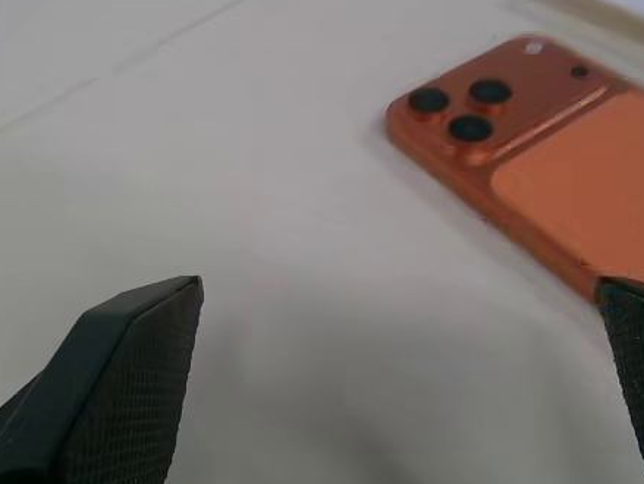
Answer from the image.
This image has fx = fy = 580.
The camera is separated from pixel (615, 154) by 158 millimeters.
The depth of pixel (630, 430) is 95 millimeters.
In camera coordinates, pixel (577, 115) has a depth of 170 millimeters.
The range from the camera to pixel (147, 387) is 77 millimeters.
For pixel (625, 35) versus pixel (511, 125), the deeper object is pixel (625, 35).
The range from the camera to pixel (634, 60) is 196 millimeters.
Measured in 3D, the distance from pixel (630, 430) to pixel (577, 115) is 106 millimeters.
